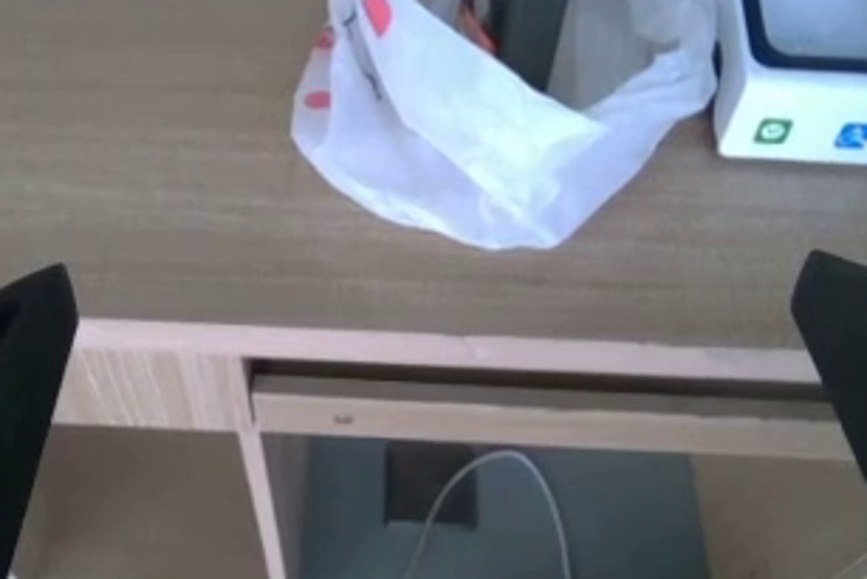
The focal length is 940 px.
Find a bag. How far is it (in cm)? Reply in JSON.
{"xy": [487, 162], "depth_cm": 43.6}
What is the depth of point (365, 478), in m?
1.185
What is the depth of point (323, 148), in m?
0.468
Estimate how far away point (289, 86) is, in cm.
55.6
